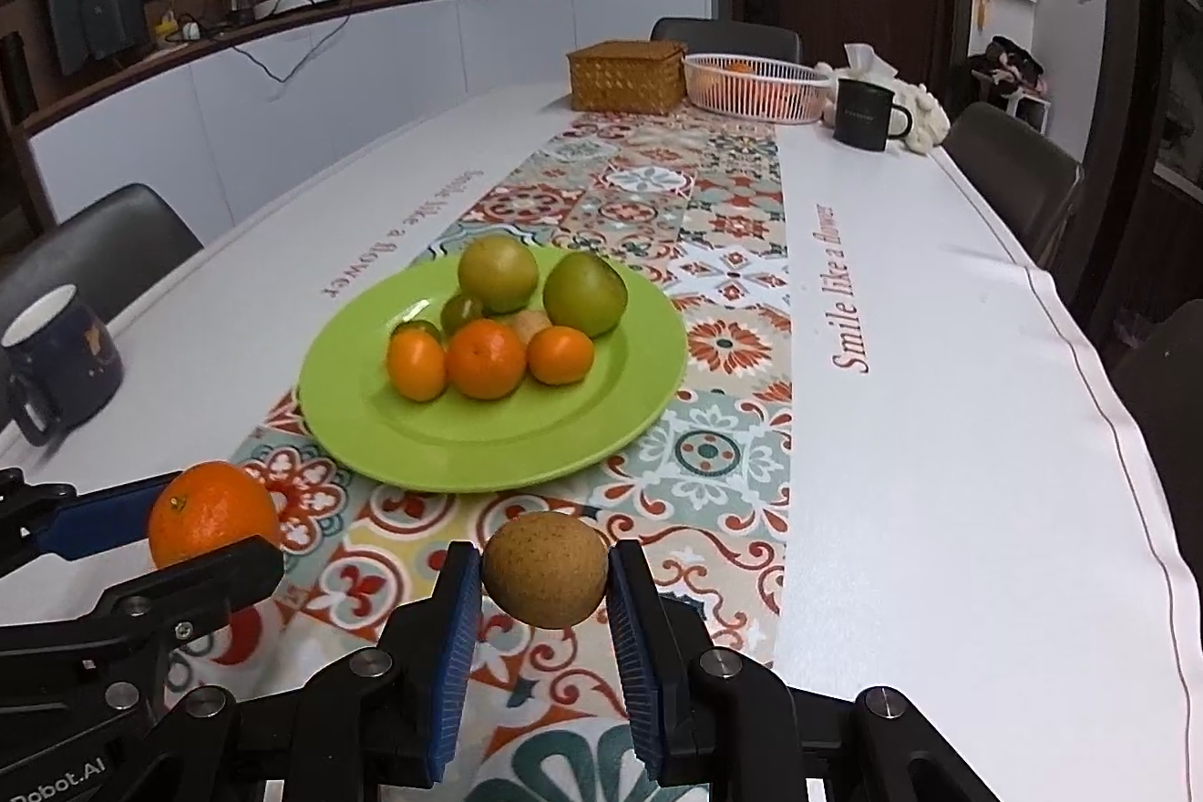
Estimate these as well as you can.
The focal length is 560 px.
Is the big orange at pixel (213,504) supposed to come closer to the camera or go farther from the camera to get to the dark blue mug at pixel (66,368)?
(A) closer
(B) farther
(B) farther
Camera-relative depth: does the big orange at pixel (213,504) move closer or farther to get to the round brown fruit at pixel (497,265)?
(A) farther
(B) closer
(A) farther
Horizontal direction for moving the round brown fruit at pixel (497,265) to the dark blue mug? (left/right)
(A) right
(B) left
(B) left
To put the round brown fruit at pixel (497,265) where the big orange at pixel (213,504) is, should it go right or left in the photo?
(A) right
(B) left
(B) left
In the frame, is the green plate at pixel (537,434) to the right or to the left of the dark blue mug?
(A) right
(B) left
(A) right
